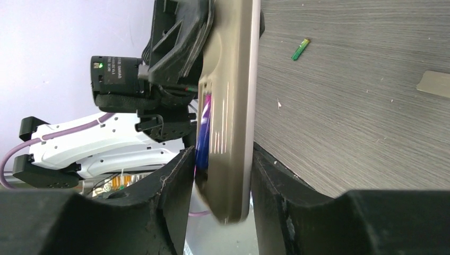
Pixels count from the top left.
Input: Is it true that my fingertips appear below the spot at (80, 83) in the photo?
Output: yes
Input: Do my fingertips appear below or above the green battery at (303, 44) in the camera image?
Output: below
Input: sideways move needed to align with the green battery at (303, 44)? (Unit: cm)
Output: right by 13.9 centimeters
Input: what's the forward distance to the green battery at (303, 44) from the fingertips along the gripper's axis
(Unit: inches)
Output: 11.4 inches
